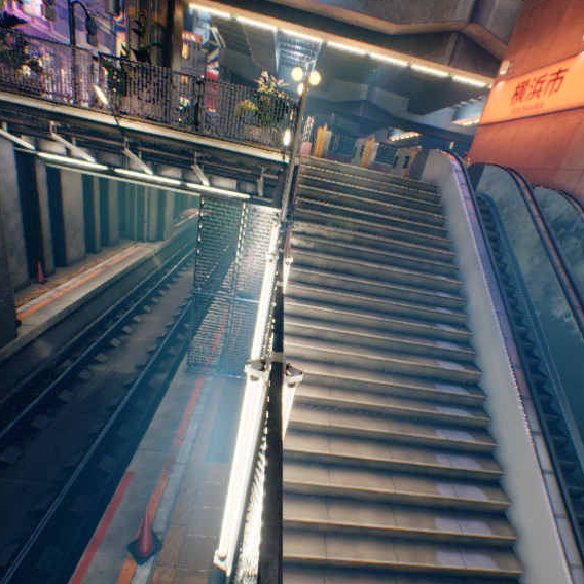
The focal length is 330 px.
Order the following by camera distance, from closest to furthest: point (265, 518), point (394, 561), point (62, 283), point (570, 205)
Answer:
point (265, 518) < point (394, 561) < point (570, 205) < point (62, 283)

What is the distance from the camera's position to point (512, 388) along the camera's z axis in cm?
538

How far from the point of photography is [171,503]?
5.84m

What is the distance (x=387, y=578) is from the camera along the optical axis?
14.2ft

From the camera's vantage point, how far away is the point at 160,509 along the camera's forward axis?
18.7 ft

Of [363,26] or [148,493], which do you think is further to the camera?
[363,26]

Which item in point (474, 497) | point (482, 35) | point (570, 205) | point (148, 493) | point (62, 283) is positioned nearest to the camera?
point (474, 497)

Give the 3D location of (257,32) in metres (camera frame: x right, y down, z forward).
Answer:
(-2.37, -18.13, 24.00)

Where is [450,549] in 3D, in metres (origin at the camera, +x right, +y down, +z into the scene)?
(2.35, 3.81, 4.62)

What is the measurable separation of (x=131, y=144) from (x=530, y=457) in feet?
40.5

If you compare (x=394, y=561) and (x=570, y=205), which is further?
(x=570, y=205)

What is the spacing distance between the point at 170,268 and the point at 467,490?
18.9 metres

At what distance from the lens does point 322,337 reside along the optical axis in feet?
20.5

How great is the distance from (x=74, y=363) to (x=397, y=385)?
379 inches

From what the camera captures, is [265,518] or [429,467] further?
[429,467]

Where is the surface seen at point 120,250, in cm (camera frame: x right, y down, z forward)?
(-910, -215, 1796)

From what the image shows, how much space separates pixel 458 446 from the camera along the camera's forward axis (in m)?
5.49

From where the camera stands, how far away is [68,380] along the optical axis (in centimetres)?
978

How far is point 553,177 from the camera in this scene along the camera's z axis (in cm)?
1081

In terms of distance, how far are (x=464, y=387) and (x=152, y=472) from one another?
6235mm

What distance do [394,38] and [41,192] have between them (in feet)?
59.6

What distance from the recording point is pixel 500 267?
8.77 metres

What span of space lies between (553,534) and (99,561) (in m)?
6.52
